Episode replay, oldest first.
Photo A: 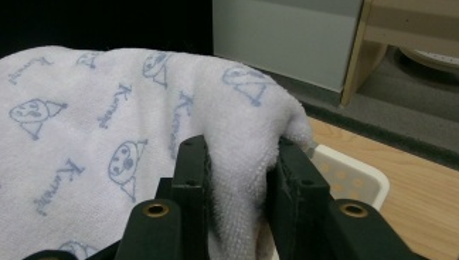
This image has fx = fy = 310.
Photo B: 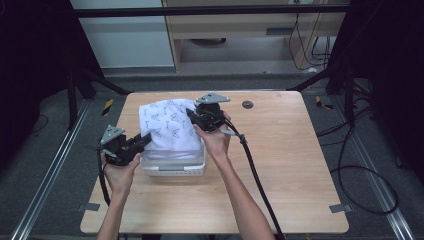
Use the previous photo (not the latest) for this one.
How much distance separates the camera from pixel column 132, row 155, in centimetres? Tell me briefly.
It's 12.1 centimetres away.
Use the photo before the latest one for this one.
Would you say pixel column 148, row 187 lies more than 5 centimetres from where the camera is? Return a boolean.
True
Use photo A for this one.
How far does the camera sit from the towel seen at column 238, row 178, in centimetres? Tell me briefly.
Roughly 8.7 centimetres from the viewpoint.
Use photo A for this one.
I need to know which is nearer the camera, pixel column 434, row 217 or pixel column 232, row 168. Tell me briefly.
Should be pixel column 232, row 168.
